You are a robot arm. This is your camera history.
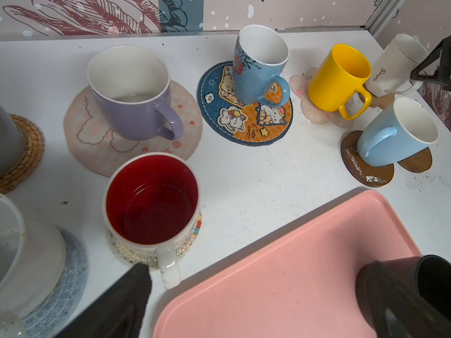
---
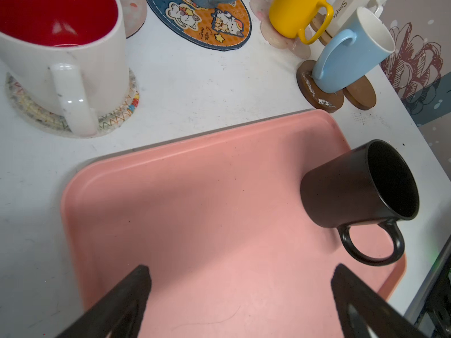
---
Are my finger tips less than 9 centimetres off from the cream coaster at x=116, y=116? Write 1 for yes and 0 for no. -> 0
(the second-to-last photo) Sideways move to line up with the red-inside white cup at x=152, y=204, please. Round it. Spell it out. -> left thirteen centimetres
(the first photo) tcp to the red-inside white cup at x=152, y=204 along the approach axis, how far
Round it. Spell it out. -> fifteen centimetres
